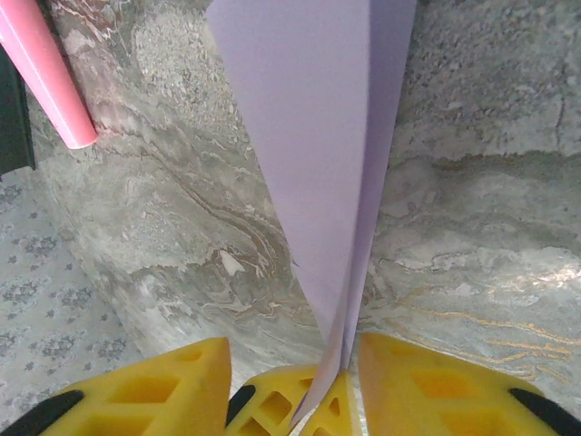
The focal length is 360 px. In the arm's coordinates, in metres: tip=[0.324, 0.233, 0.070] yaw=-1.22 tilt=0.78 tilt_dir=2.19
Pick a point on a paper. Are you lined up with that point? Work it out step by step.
Paper: pixel (315, 68)
Spot straight below the gripper: (398, 252)
Gap right in the picture ≈ -0.037 m
Gap up in the picture ≈ 0.056 m
Picture right, in the arm's axes = (cos(yaw), sin(yaw)) = (cos(-1.22), sin(-1.22)) = (0.344, -0.939)
Picture up, in the arm's axes = (-sin(yaw), cos(yaw)) = (0.939, 0.344)
Move = gap right * picture right + gap up * picture up = -0.037 * (0.344, -0.939) + 0.056 * (0.939, 0.344) = (0.040, 0.054) m
Target = tip + move = (0.324, 0.233) + (0.040, 0.054) = (0.364, 0.287) m
Distance to move = sqrt(0.040^2 + 0.054^2) = 0.067 m
Lined up (within 0.02 m)? 0.067 >= 0.02, so no
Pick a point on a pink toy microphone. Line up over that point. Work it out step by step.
Pink toy microphone: pixel (27, 40)
Spot straight below the gripper: (398, 252)
Gap right in the picture ≈ -0.233 m
Gap up in the picture ≈ 0.049 m
Picture right, in the arm's axes = (cos(yaw), sin(yaw)) = (cos(-1.22), sin(-1.22)) = (0.344, -0.939)
Picture up, in the arm's axes = (-sin(yaw), cos(yaw)) = (0.939, 0.344)
Move = gap right * picture right + gap up * picture up = -0.233 * (0.344, -0.939) + 0.049 * (0.939, 0.344) = (-0.034, 0.236) m
Target = tip + move = (0.324, 0.233) + (-0.034, 0.236) = (0.290, 0.469) m
Distance to move = sqrt((-0.034)^2 + 0.236^2) = 0.238 m
Lined up before the move (within 0.02 m)? 0.238 >= 0.02, so no
